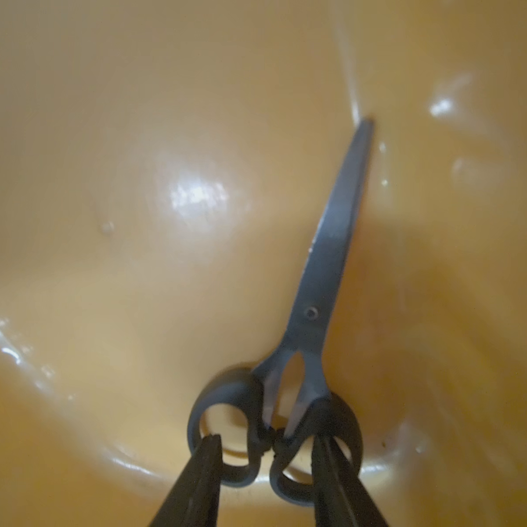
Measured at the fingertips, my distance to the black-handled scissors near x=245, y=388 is 1.8 cm.
